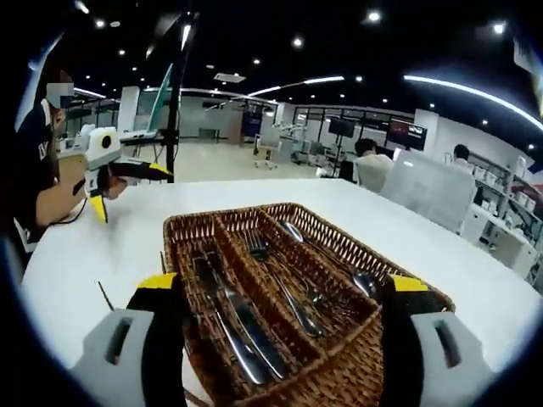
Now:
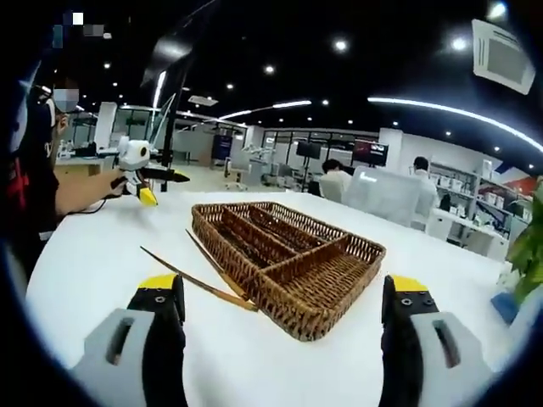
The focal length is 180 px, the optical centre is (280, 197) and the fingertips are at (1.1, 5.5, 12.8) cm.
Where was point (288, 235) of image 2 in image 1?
[306, 266]
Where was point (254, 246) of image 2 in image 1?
[248, 296]
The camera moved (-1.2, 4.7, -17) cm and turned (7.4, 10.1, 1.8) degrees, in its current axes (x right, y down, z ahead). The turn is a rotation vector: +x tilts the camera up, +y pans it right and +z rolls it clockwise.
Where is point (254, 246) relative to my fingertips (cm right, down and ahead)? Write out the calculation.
In image 1: (248, 296)
Lens distortion: too large to triangulate
Depth by eye ~ 32.9 cm
Right of the camera ~ -4.9 cm
Down from the camera ~ 9.2 cm
Offset = (right, down, depth) - fingertips = (-4.9, 9.2, 32.9) - (1.1, 5.5, 12.8) = (-6.0, 3.7, 20.1) cm
Between the fingers? no
